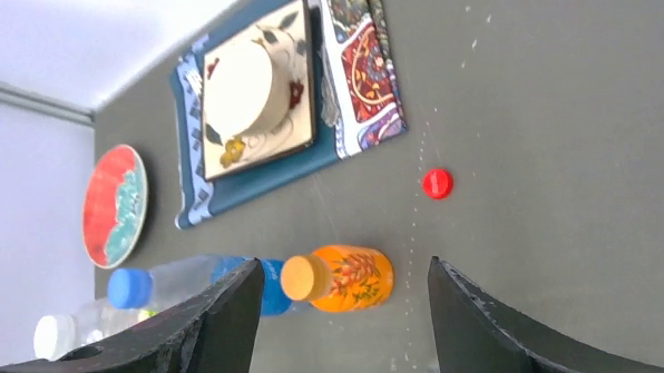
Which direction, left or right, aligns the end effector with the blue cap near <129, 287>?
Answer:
left
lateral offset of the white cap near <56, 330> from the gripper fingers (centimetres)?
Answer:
left: 26.4
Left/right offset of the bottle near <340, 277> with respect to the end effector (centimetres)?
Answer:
left: 1.0
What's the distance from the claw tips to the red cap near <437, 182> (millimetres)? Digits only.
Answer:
297
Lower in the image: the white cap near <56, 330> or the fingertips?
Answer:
the white cap near <56, 330>
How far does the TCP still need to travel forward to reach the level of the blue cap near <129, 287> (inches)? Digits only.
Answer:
3.6
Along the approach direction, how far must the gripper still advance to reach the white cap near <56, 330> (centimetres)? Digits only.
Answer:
8.5
